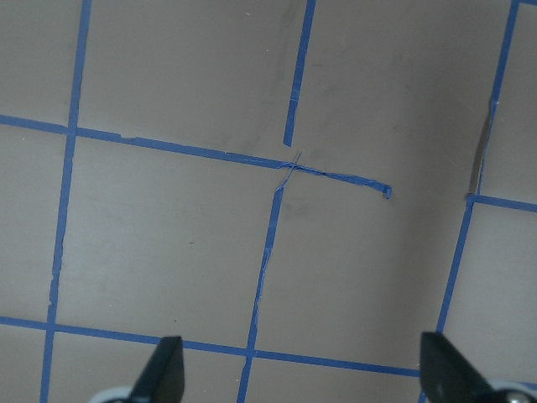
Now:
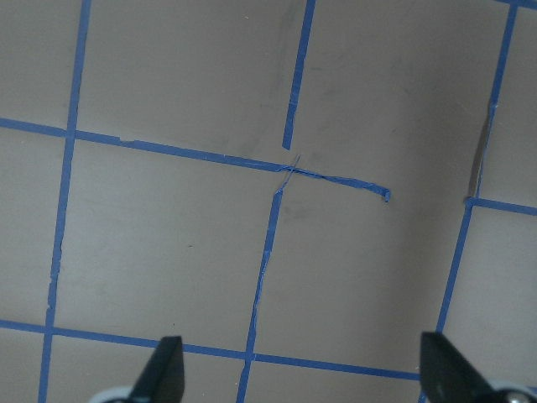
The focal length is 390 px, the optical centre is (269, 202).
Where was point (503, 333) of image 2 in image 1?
[504, 330]
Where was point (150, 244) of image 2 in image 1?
[151, 241]
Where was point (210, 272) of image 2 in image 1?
[211, 269]
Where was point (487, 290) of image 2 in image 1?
[489, 286]
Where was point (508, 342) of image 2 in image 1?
[509, 339]
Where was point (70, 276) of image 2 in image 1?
[72, 273]
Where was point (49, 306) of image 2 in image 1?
[50, 303]
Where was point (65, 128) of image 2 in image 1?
[66, 125]
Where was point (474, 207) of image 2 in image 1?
[475, 204]
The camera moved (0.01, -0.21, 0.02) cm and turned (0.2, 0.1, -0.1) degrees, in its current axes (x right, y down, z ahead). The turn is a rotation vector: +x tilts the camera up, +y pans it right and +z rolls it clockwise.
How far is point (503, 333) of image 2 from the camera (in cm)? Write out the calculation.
Same point in image 1: (504, 330)
Lens distortion: small
Corrected for the turn = (504, 330) rotated by (-0.2, -0.1, 0.1) degrees = (503, 332)
Parallax in y = 332 − 333 = -1 px, too small to triangulate
Depth by eye ≈ 50.9 cm
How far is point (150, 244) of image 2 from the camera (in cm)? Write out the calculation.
Same point in image 1: (151, 241)
Lens distortion: small
Corrected for the turn = (151, 241) rotated by (-0.2, -0.1, 0.1) degrees = (150, 242)
Parallax in y = 242 − 244 = -2 px, too small to triangulate
Depth by eye ≈ 46.3 cm
